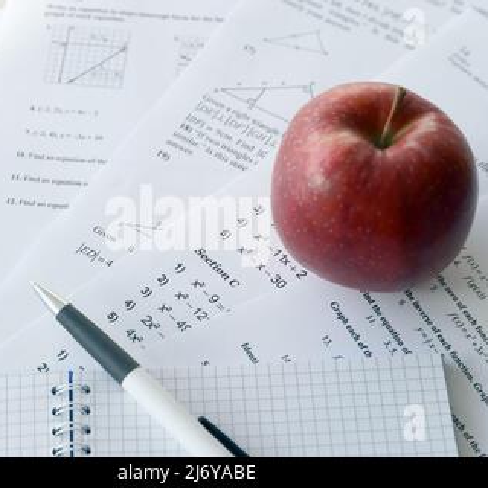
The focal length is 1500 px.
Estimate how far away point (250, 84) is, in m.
0.604
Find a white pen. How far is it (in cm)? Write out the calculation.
Location: (142, 385)
Edge pixels: (32, 285), (244, 456)
Apparent size = sqrt((244 - 32)^2 + (456 - 285)^2) = 272 px
Real size: about 9.5 cm
Distance from the camera = focal length * real size / apparent size = 1500 * 9.5 / 272 = 52.4 cm
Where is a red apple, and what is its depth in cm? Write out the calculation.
Location: (374, 188)
Edge pixels: (319, 95), (427, 278)
Apparent size = sqrt((427 - 319)^2 + (278 - 95)^2) = 212 px
Real size: about 7.4 cm
Distance from the camera = focal length * real size / apparent size = 1500 * 7.4 / 212 = 52.4 cm
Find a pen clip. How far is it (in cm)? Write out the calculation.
Location: (223, 438)
Edge pixels: (197, 418), (249, 456)
Apparent size = sqrt((249 - 197)^2 + (456 - 418)^2) = 64 px
Real size: about 2.2 cm
Distance from the camera = focal length * real size / apparent size = 1500 * 2.2 / 64 = 51.6 cm
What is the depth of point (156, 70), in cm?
61.6
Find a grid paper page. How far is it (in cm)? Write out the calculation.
Location: (292, 407)
Edge pixels: (90, 414), (447, 404)
Apparent size = sqrt((447 - 90)^2 + (414 - 404)^2) = 357 px
Real size: about 12.6 cm
Distance from the camera = focal length * real size / apparent size = 1500 * 12.6 / 357 = 52.9 cm
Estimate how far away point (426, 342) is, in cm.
54.5
